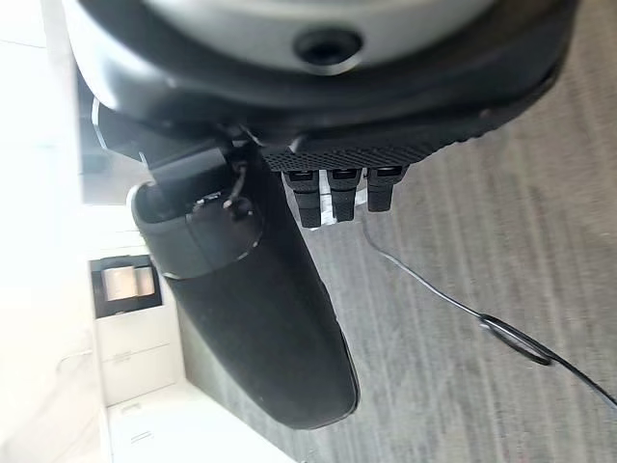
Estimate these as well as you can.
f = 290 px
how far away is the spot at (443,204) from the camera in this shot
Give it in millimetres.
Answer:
753
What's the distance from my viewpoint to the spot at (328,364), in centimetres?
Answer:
8
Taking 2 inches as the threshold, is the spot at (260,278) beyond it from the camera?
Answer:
Yes.
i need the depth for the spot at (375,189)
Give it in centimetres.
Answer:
17
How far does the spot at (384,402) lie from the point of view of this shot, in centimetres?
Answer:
98
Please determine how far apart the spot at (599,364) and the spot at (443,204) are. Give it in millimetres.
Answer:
436
